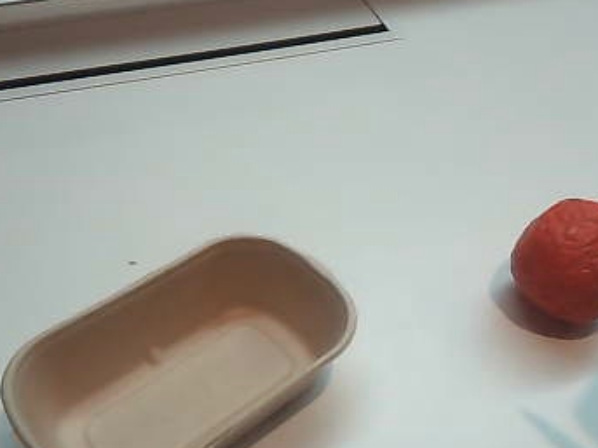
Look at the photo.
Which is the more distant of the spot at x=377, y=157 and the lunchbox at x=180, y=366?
Looks like the spot at x=377, y=157.

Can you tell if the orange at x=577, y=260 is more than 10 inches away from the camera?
yep

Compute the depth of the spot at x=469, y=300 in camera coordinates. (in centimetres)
Estimated at 51.6 centimetres.

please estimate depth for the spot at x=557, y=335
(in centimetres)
49.7 centimetres or so.

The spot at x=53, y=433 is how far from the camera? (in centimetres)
41.5 centimetres, roughly.

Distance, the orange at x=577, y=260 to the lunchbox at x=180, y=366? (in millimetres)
About 241 millimetres apart.

